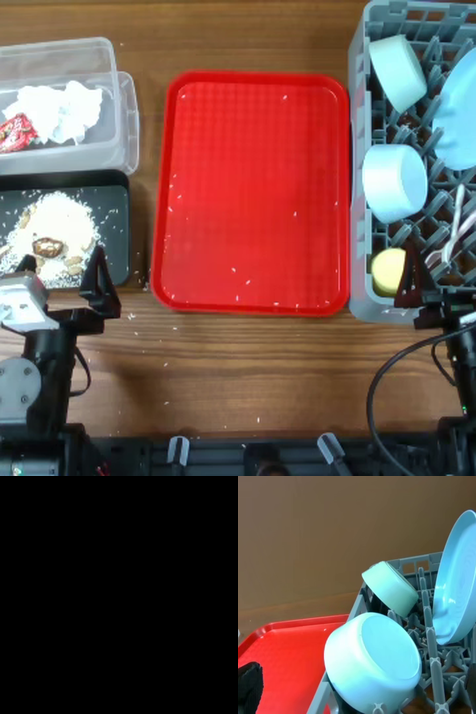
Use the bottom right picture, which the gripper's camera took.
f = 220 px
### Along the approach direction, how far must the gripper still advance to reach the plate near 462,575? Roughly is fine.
245 mm

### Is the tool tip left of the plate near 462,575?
yes

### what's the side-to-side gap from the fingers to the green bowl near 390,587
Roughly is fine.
right by 43 mm

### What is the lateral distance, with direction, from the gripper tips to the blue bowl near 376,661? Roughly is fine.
right by 12 mm

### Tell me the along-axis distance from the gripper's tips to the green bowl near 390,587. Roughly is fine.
261 mm

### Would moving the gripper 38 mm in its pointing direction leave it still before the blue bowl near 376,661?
yes

